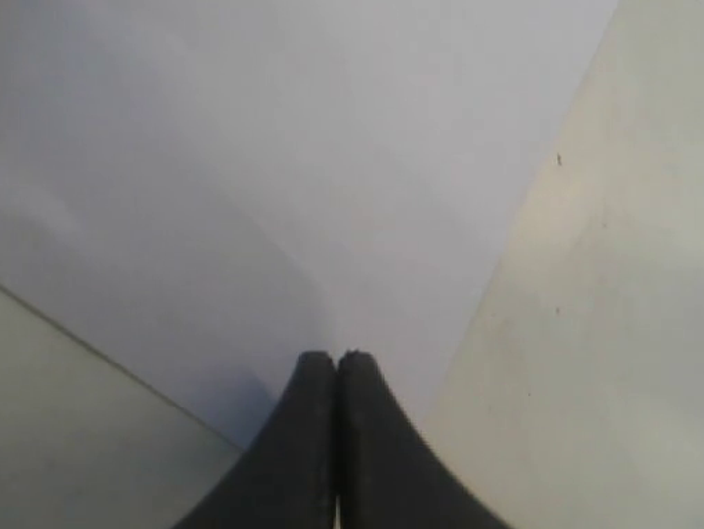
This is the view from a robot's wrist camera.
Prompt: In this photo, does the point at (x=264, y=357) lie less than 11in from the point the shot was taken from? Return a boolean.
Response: True

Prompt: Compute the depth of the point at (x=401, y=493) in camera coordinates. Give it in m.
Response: 0.077

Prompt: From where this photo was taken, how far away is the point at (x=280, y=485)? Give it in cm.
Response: 7.8

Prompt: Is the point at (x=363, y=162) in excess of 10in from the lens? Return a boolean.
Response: False

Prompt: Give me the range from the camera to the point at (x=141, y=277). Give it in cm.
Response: 11.6

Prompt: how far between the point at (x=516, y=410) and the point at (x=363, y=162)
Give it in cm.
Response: 7.2

